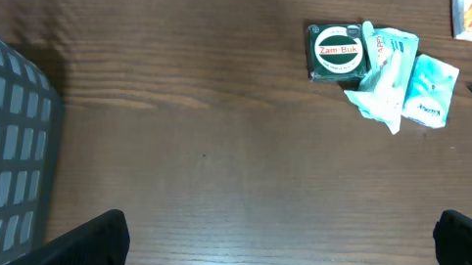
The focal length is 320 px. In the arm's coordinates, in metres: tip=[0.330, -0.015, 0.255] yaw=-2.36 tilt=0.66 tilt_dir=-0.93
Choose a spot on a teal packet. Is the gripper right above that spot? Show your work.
Teal packet: pixel (434, 78)
Spot straight below the gripper: (250, 192)
Error right in the image ~ 0.205 m
Error up in the image ~ 0.131 m
Image right, in the arm's axes = (cos(yaw), sin(yaw)) = (cos(-2.36), sin(-2.36)) = (-0.710, -0.704)
Image up, in the arm's axes = (-sin(yaw), cos(yaw)) = (0.704, -0.710)
Move = error right * image right + error up * image up = 0.205 * (-0.710, -0.704) + 0.131 * (0.704, -0.710) = (-0.053, -0.237) m
New position = tip + move = (0.330, -0.015) + (-0.053, -0.237) = (0.277, -0.252) m
Distance to move = sqrt((-0.053)**2 + (-0.237)**2) = 0.243 m
Lined up (within 0.02 m)? 0.243 >= 0.02, so no
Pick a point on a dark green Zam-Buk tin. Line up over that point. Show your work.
Dark green Zam-Buk tin: pixel (338, 62)
Spot straight below the gripper: (250, 192)
Error right in the image ~ 0.093 m
Error up in the image ~ 0.147 m
Image right, in the arm's axes = (cos(yaw), sin(yaw)) = (cos(-2.36), sin(-2.36)) = (-0.710, -0.704)
Image up, in the arm's axes = (-sin(yaw), cos(yaw)) = (0.704, -0.710)
Move = error right * image right + error up * image up = 0.093 * (-0.710, -0.704) + 0.147 * (0.704, -0.710) = (0.037, -0.170) m
New position = tip + move = (0.330, -0.015) + (0.037, -0.170) = (0.367, -0.185) m
Distance to move = sqrt(0.037**2 + (-0.170)**2) = 0.174 m
Lined up already (within 0.02 m)? 0.174 >= 0.02, so no
